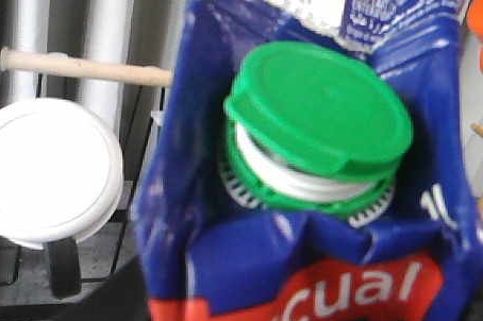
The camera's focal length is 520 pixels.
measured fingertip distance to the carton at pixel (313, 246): 5 cm
